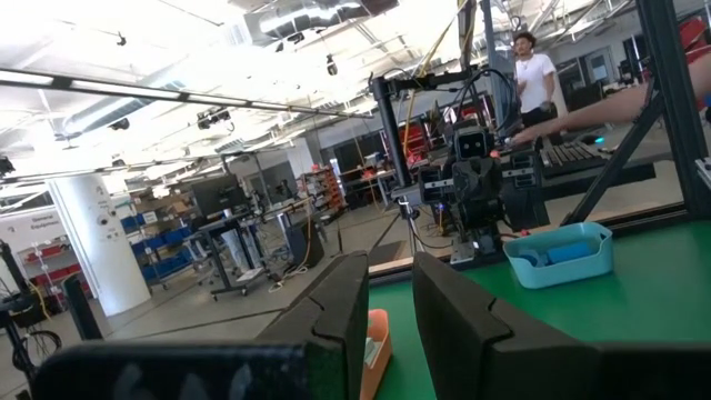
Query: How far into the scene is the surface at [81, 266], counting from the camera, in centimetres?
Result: 455.0
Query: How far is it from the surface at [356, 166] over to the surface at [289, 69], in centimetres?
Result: 165.2
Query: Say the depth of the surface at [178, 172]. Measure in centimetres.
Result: 535.7
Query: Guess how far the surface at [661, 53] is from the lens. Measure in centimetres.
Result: 59.4
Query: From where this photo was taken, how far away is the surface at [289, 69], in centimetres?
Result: 500.7
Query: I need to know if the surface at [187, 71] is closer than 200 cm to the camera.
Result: Nope.
